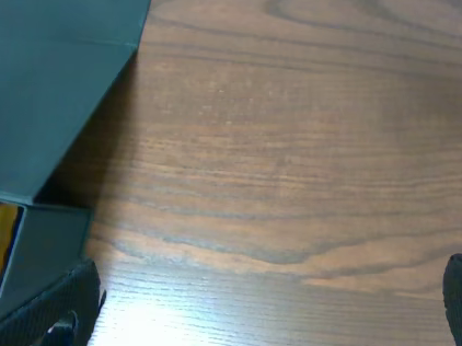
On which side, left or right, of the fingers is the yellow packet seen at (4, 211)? Left, I think.
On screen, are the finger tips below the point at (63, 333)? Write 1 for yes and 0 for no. 0.
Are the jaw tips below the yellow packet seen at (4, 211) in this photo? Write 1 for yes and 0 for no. 1.
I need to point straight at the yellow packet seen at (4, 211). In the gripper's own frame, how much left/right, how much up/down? The gripper should go 209 mm left and 87 mm down.
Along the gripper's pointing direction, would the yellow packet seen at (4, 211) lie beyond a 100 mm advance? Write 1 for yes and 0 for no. 1
